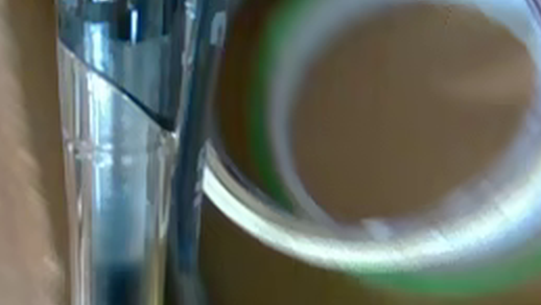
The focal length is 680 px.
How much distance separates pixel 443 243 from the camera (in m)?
0.150

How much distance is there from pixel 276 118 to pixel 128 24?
0.118 meters

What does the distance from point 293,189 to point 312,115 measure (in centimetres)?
5.1

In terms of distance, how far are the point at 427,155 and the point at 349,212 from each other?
2.9 centimetres

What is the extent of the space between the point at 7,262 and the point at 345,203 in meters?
0.123

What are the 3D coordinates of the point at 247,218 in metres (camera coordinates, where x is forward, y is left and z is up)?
(0.155, 0.006, -0.015)

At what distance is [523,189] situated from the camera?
0.149 metres

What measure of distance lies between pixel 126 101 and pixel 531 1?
130 mm

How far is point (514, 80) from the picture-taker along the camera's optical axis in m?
0.224

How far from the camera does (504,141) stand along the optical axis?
0.223 meters

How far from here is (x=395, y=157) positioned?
0.738ft

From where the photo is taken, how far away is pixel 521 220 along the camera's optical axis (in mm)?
153

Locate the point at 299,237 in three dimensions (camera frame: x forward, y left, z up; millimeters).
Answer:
(154, -6, -19)

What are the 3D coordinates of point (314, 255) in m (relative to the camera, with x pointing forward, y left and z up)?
(0.154, -0.009, -0.023)

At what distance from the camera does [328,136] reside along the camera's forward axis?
22.7 centimetres

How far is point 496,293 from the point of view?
225 millimetres

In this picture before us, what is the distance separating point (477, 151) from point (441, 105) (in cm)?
1.7

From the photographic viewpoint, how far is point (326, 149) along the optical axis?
22.7 cm
